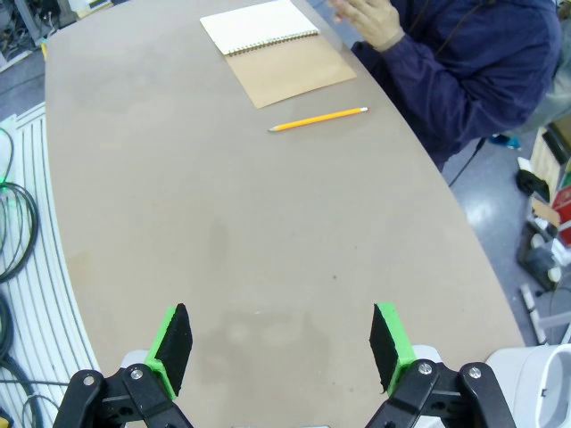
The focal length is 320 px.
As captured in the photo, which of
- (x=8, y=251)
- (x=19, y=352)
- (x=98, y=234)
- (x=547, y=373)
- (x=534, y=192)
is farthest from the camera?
(x=534, y=192)

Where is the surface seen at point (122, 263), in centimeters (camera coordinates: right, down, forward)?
(-22.0, 5.7, 39.8)

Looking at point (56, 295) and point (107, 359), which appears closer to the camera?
point (107, 359)

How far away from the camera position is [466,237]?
18.50 inches

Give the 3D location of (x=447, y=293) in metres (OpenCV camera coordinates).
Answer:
(0.242, 0.109, 0.435)

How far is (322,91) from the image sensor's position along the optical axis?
52.9 centimetres

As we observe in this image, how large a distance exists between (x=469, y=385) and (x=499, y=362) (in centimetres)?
43.0

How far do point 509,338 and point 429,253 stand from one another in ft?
0.707

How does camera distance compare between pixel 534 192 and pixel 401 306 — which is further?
pixel 534 192

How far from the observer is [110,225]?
412mm

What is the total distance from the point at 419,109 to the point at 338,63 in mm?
174

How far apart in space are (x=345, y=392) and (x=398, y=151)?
37.9 centimetres

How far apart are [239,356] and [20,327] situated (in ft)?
1.546

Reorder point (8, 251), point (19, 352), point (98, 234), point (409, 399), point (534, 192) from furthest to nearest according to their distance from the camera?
point (534, 192) → point (8, 251) → point (19, 352) → point (98, 234) → point (409, 399)

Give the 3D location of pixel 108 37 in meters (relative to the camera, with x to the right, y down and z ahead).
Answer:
(-0.375, -0.390, 0.534)

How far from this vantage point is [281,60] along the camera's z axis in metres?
0.545

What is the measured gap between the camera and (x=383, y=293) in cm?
42.5

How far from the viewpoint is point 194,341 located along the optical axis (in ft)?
1.241

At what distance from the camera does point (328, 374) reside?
0.382m

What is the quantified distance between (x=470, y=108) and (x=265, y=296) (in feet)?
1.541

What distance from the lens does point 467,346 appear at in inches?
16.18

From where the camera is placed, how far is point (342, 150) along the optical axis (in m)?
0.493

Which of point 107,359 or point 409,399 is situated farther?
point 107,359
